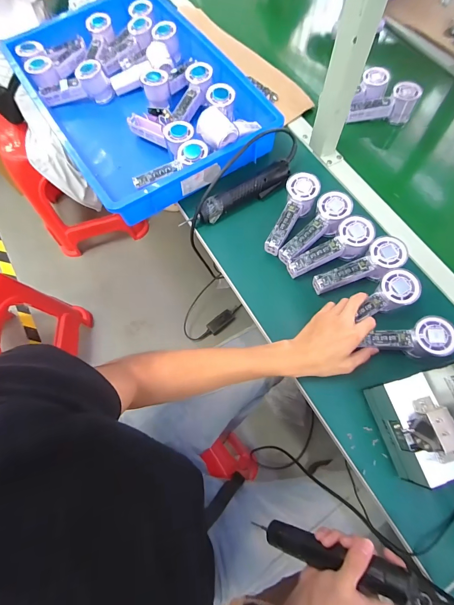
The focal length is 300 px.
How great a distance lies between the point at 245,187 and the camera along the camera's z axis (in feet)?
1.829

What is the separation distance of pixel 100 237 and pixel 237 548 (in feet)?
4.495

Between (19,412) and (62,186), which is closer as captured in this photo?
(19,412)

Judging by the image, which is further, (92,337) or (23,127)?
(92,337)

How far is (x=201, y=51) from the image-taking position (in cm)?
68.9

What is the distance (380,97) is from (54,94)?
710 mm

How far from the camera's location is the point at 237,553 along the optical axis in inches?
19.47

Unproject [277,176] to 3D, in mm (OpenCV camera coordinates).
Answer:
(98, -242, 576)

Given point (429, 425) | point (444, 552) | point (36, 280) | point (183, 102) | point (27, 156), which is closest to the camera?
point (429, 425)

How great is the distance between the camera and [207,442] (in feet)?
1.936

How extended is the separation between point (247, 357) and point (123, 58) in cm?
76.0

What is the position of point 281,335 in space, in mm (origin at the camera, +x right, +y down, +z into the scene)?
(89, 53, 477)

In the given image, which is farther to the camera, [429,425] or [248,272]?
[248,272]

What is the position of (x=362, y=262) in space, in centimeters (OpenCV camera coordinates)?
(22.1, -6.4, 47.6)

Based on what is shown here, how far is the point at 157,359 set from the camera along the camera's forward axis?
1.297 ft

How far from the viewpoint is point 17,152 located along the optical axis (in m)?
1.083

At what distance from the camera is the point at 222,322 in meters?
1.276

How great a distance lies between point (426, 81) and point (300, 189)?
0.642 metres

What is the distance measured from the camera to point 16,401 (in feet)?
0.557

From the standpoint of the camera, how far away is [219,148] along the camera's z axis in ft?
1.784

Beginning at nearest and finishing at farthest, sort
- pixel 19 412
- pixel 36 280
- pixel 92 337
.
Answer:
pixel 19 412 < pixel 92 337 < pixel 36 280

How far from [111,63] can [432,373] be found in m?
0.905

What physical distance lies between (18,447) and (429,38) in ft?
3.978
